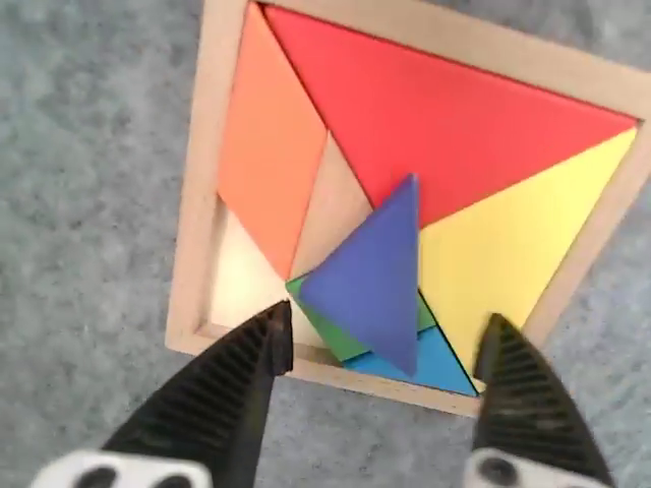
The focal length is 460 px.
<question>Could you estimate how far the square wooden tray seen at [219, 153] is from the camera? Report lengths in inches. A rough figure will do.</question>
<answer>approx. 5 in</answer>
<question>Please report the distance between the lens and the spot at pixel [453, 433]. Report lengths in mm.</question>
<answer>approx. 205 mm</answer>
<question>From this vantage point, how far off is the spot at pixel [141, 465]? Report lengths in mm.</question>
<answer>approx. 74 mm</answer>
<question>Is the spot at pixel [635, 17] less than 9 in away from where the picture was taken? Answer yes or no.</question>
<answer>yes</answer>
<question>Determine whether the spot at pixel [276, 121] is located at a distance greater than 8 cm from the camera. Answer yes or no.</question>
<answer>yes</answer>
